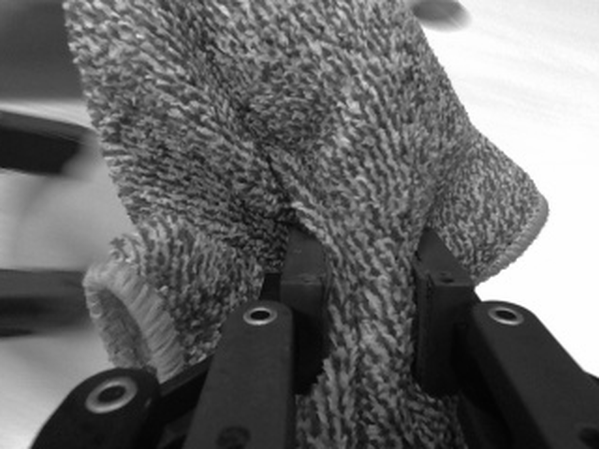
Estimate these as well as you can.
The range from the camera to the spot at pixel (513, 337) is 6.3 cm.
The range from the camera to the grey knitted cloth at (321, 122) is 8.6 cm.
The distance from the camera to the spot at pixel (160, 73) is 8.0 cm.
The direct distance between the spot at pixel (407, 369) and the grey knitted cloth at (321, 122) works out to 5.3 cm.
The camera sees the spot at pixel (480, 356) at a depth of 6.4 cm.
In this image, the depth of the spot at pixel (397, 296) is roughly 8.0 cm.
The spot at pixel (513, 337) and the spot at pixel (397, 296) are 2.3 cm apart.
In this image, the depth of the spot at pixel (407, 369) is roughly 7.9 cm.
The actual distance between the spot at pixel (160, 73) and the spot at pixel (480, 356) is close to 7.7 cm.
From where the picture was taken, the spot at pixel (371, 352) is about 7.8 cm away.
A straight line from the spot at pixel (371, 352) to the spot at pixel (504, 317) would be 2.5 cm long.
